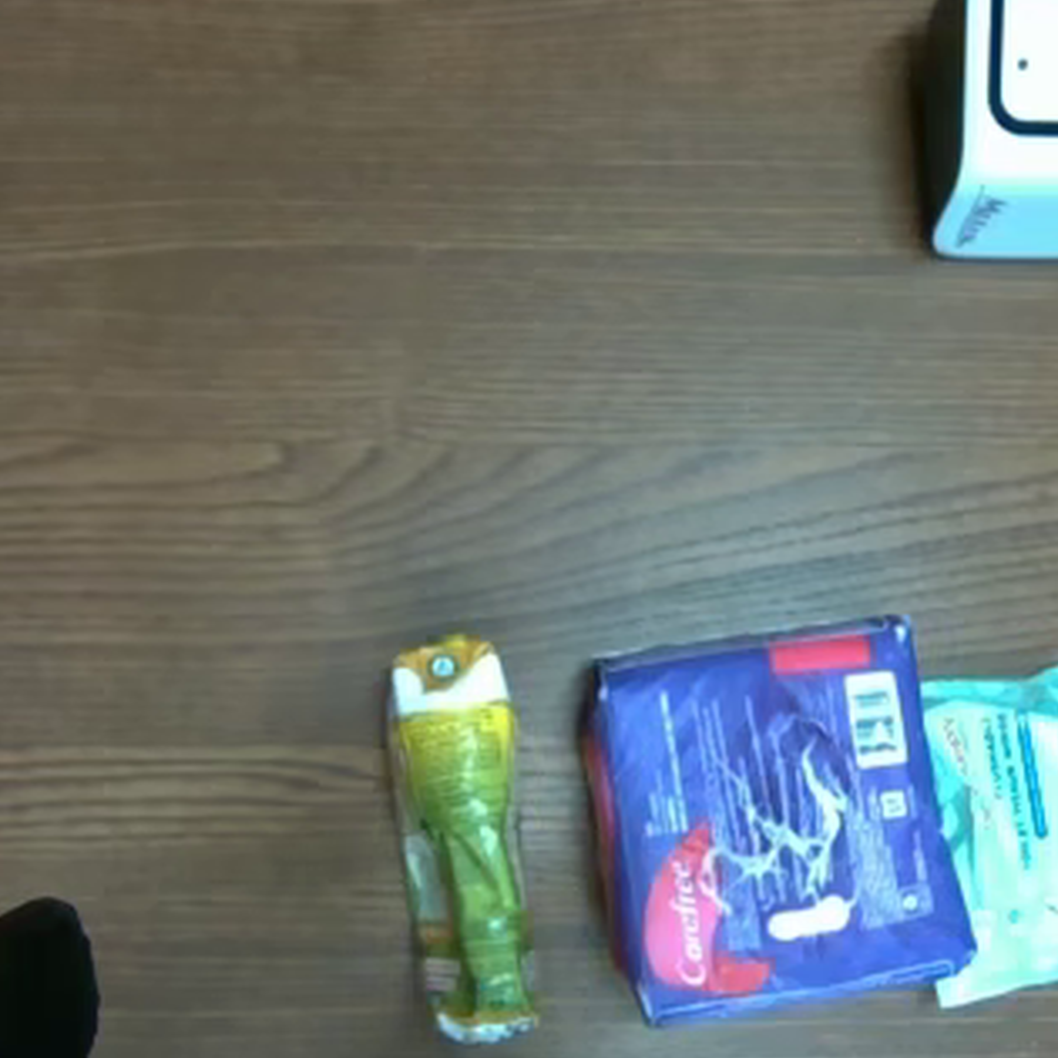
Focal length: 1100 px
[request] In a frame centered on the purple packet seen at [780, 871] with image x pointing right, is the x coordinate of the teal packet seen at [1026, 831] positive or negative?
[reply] positive
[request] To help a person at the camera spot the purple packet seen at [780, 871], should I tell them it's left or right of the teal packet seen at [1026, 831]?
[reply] left
